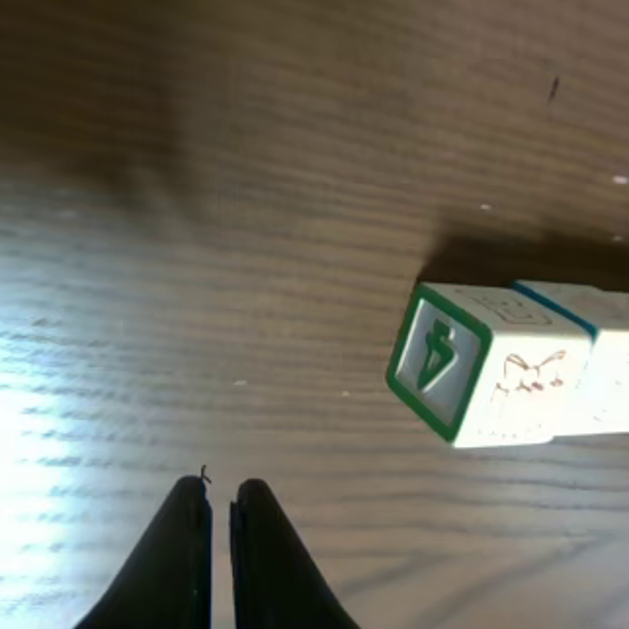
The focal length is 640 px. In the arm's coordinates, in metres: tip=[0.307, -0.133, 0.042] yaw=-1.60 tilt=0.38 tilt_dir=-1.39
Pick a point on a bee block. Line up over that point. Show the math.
Bee block: pixel (487, 362)
Spot straight below the gripper: (132, 357)
Gap right in the image ≈ 0.071 m
Gap up in the image ≈ 0.002 m
Image right, in the arm's axes = (cos(yaw), sin(yaw)) = (cos(-1.60), sin(-1.60)) = (-0.029, -1.000)
Image up, in the arm's axes = (-sin(yaw), cos(yaw)) = (1.000, -0.029)
Move = gap right × image right + gap up × image up = 0.071 × (-0.029, -1.000) + 0.002 × (1.000, -0.029) = (0.000, -0.071) m
Goal = tip + move = (0.307, -0.133) + (0.000, -0.071) = (0.307, -0.204) m
Distance to move = √(0.000² + (-0.071)²) = 0.071 m
Lined up to begin with (within 0.02 m)? 0.071 ≥ 0.02, so no
